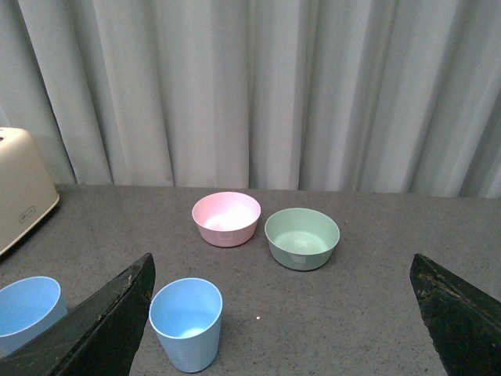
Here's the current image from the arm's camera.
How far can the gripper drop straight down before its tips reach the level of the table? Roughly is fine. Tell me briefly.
The drop is 28 cm.

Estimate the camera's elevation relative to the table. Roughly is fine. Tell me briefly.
It's 35 cm up.

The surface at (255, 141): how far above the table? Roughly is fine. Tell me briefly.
Its height is 10 cm.

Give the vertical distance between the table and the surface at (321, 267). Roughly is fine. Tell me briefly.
It's 0 cm up.

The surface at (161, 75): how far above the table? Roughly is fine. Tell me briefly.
Its height is 24 cm.

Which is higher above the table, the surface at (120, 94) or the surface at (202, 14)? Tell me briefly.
It's the surface at (202, 14).

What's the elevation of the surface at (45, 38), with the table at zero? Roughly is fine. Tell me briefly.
It's 31 cm up.

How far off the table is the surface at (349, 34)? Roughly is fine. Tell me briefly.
It's 31 cm up.

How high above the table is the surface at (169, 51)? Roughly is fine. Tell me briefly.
It's 28 cm up.

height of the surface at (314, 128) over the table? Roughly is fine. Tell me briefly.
Its height is 13 cm.

